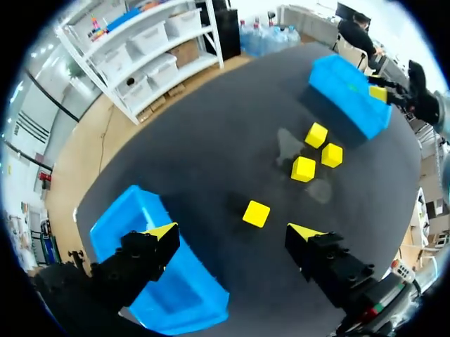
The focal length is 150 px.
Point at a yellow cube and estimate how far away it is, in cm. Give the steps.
Pixel: (256, 213)
Edge pixels: (252, 224), (261, 203)
Apparent size = √((261 − 252)² + (224 − 203)²) = 23 px
Actual size ≈ 3.1 cm
Depth = focal length × actual size / apparent size = 150 × 3.1 / 23 = 20.2 cm
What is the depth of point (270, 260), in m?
0.20
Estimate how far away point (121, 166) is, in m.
0.27
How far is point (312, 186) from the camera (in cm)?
22.9
